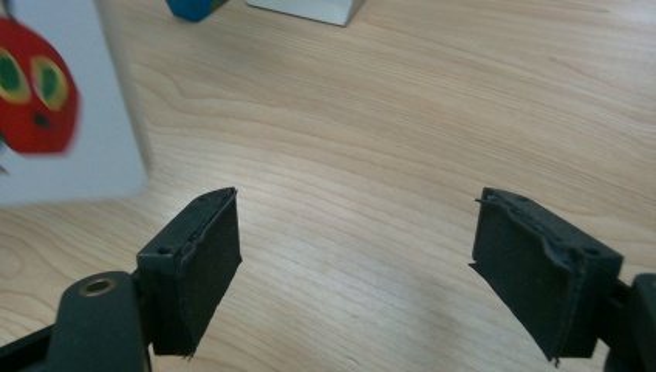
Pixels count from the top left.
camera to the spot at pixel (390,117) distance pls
0.18 m
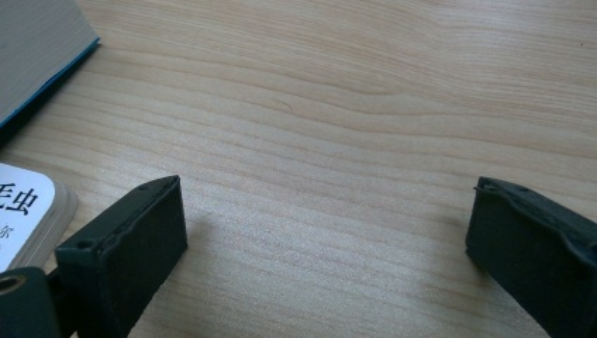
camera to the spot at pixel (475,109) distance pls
0.12 m
